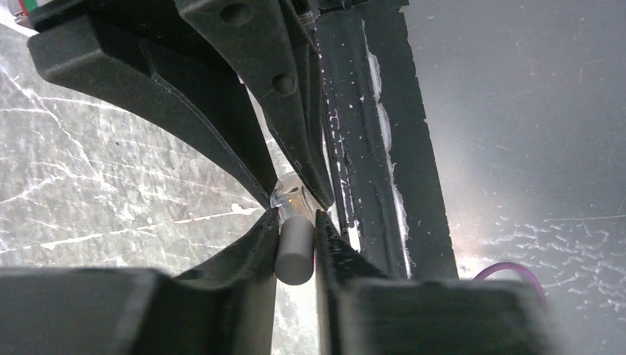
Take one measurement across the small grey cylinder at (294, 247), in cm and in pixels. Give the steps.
Real size ≈ 3.0 cm
Opposite edges: (293, 285), (295, 216)
Apparent size = √((295 - 293)² + (285 - 216)²) = 69 px
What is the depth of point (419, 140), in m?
0.383
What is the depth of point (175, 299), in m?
0.043
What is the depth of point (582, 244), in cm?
35.2
